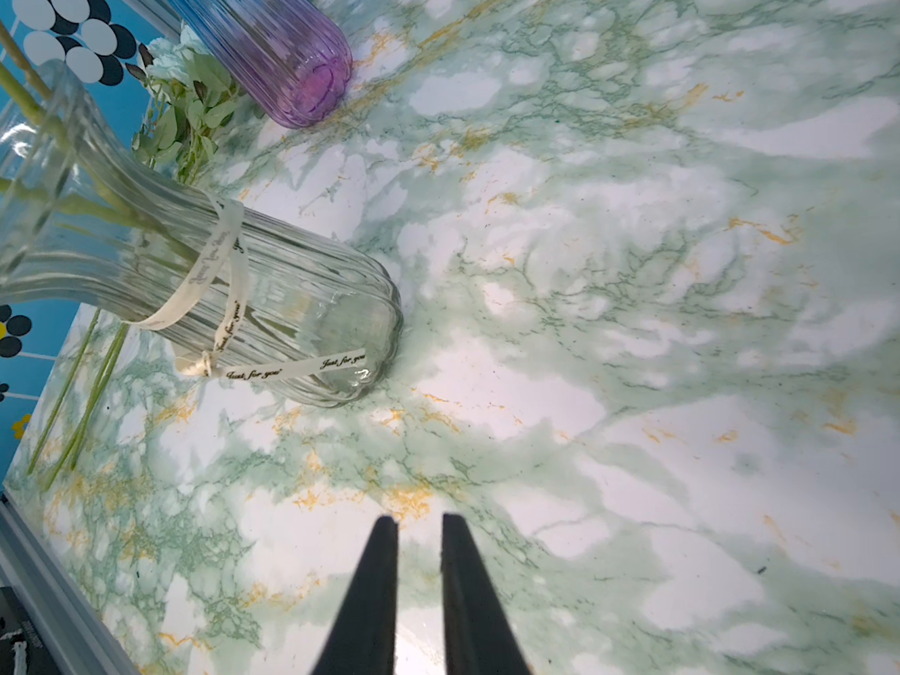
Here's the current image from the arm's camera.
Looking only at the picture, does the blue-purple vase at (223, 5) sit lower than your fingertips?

no

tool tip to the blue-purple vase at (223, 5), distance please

40.3 cm

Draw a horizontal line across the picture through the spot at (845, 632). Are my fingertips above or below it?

above

